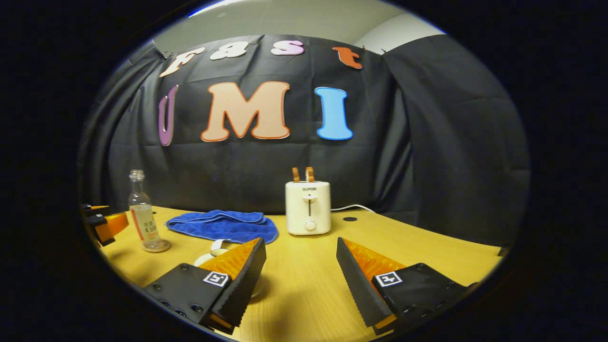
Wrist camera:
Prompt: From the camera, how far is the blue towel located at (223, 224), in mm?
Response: About 406 mm

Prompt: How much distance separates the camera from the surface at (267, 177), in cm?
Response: About 60.9 cm

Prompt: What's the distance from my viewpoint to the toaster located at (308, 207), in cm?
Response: About 40.9 cm

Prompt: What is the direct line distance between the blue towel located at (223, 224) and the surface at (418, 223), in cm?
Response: About 84.3 cm

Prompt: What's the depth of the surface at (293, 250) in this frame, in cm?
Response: About 32.2 cm

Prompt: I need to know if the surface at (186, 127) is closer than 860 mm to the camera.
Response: Yes

